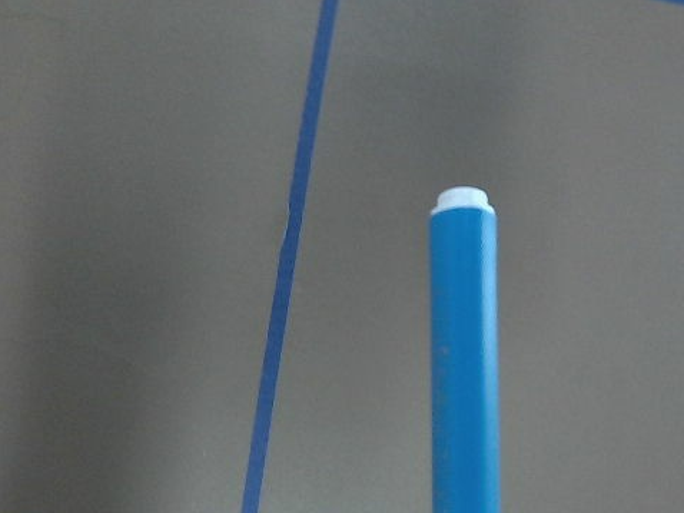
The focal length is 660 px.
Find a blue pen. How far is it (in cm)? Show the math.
Pixel: (464, 241)
Endpoints: (433, 436), (499, 435)
Apparent span = √((499 - 433)² + (436 - 435)²) = 66 px
Actual span ≈ 1.4 cm
Distance from the camera = focal length × actual span / apparent span = 660 × 1.4 / 66 = 14.0 cm
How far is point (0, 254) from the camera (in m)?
0.400
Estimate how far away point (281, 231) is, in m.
0.415
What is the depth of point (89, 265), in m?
0.405
